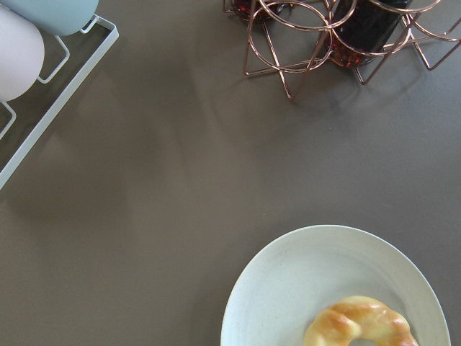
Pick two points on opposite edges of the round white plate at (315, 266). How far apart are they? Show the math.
True span ≈ 17.5 cm
Edge pixels: (235, 285), (429, 285)
Span in the image = 429 − 235 = 194 px
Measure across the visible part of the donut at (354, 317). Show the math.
True span ≈ 7.9 cm
Edge pixels: (314, 320), (405, 320)
Span in the image = 405 − 314 = 91 px
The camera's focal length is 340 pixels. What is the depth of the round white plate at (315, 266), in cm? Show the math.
Distance from the camera = focal length × true span / span in the image = 340 × 17.5 / 194 = 30.7 cm
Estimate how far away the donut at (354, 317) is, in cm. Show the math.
Distance from the camera = focal length × true span / span in the image = 340 × 7.9 / 91 = 29.5 cm
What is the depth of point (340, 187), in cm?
35.3
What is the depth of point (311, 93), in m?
0.385
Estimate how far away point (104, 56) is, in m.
0.382
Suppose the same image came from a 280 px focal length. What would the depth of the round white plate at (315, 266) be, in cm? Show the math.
Distance from the camera = focal length × true span / span in the image = 280 × 17.5 / 194 = 25.3 cm
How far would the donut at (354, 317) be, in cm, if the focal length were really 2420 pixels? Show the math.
Distance from the camera = focal length × true span / span in the image = 2420 × 7.9 / 91 = 210.1 cm
